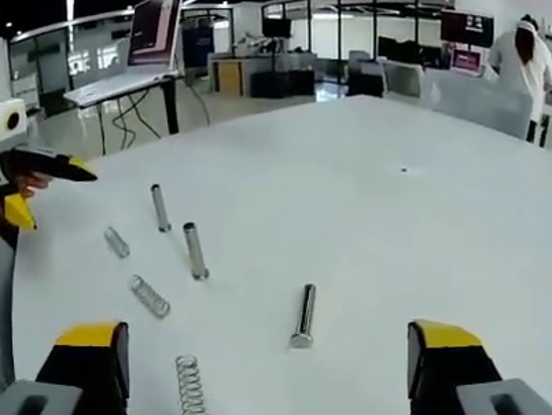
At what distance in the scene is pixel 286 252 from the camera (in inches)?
12.90

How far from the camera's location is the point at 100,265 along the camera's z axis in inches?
11.58

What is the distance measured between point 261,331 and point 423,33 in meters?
5.392

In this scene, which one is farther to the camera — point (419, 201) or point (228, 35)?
point (228, 35)

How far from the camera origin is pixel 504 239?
331 mm

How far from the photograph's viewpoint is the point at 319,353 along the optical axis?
0.204 metres

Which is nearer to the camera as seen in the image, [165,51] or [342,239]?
[342,239]

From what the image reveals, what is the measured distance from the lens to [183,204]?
0.436m

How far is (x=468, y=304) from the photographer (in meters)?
0.235

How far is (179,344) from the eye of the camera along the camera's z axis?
20.8cm

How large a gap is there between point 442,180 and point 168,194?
519 millimetres

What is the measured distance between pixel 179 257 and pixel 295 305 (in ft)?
0.482

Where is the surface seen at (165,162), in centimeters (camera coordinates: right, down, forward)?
(-24.0, -9.9, 60.0)

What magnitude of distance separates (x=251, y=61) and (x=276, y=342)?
4.628 m

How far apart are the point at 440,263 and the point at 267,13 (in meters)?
6.682

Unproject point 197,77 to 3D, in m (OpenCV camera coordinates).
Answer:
(-1.460, -2.480, 5.016)

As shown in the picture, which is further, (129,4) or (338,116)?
(129,4)

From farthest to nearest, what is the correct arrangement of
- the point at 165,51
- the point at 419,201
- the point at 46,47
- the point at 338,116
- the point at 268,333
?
1. the point at 46,47
2. the point at 338,116
3. the point at 165,51
4. the point at 419,201
5. the point at 268,333

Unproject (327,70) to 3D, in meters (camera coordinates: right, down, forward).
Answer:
(0.961, -2.468, 4.828)

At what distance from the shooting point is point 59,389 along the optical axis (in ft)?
0.128

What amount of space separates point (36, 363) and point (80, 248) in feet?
0.618

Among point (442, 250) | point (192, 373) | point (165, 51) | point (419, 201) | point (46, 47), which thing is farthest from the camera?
point (46, 47)

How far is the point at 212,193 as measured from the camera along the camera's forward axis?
18.54 inches
